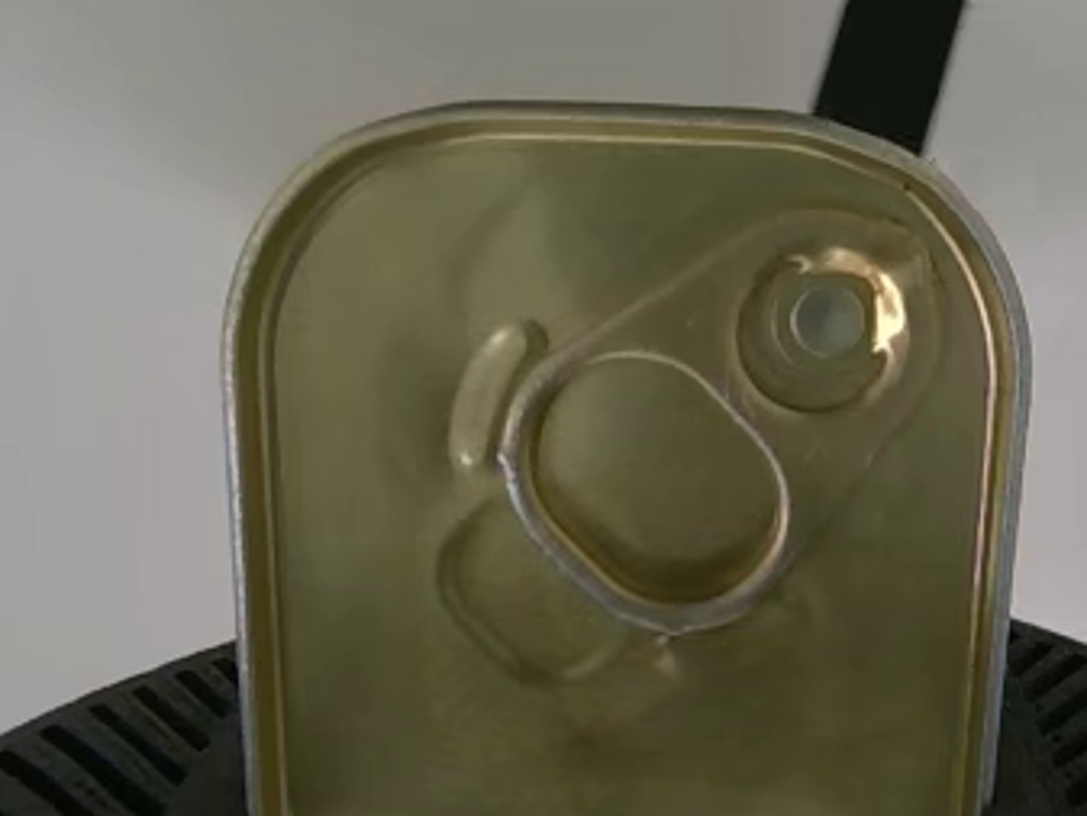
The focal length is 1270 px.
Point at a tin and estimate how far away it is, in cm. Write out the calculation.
Position in the image: (627, 733)
Edges: (249, 724), (995, 724)
Span in the image = 995 - 249 = 746 px
Actual span ≈ 5.3 cm
Depth = focal length * actual span / span in the image = 1270 * 5.3 / 746 = 9.0 cm
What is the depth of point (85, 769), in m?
0.094
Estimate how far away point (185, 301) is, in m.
0.204
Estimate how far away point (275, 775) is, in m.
0.090
